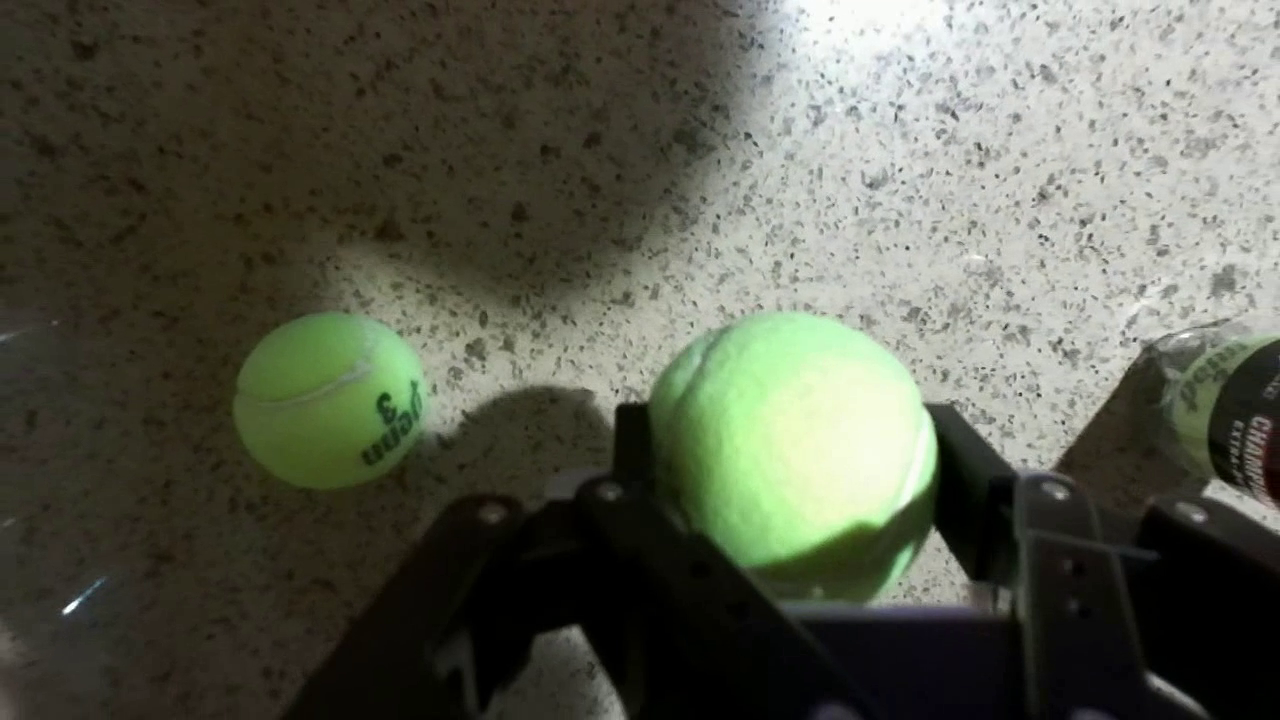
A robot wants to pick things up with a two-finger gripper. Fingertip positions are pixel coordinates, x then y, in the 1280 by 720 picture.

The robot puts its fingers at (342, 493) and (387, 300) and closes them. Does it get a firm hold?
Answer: Yes

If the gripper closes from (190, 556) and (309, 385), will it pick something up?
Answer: No

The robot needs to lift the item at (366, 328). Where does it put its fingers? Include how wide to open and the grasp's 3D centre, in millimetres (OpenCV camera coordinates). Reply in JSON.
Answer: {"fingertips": [[247, 313], [429, 467]], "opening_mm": 88, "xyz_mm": [-116, 12, 281]}

